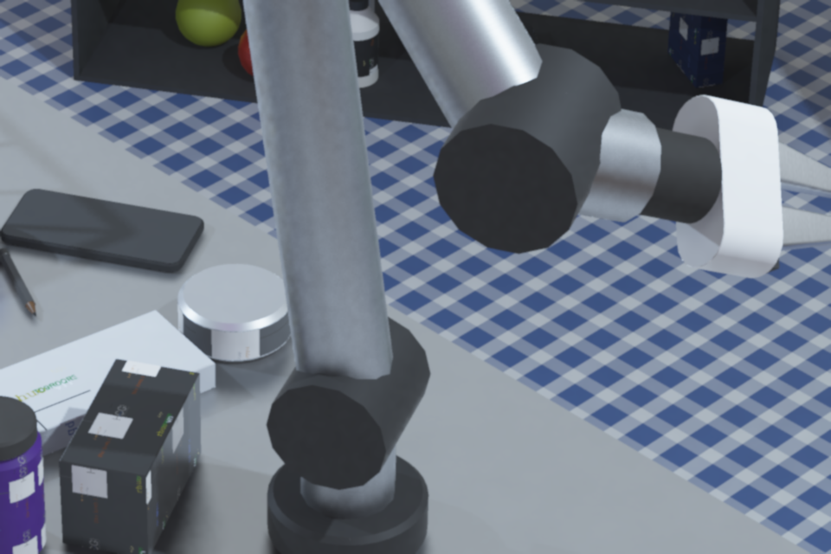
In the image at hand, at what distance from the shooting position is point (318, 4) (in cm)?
218.2

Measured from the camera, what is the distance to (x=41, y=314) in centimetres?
264.1

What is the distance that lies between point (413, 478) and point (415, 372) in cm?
9.4

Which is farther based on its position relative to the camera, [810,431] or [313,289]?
[810,431]

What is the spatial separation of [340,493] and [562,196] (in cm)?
48.3

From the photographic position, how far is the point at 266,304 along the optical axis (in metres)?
2.598

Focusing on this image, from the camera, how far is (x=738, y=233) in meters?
2.051

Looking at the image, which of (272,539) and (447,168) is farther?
(272,539)

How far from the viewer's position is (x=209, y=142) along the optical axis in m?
4.282

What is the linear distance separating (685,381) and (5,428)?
1.657 metres

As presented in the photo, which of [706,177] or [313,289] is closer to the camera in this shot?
[706,177]

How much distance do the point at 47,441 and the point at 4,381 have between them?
6.7 centimetres

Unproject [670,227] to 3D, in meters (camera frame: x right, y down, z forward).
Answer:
(0.301, -0.059, 4.153)

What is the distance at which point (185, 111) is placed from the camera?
4.339m

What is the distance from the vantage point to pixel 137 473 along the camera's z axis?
236.9 centimetres

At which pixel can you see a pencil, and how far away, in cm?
[17,280], 266.2 cm

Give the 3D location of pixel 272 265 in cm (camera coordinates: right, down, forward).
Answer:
(-11.0, -0.9, 270.1)

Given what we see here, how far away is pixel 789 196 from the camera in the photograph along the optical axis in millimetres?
4213

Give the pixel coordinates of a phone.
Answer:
(102, 230)
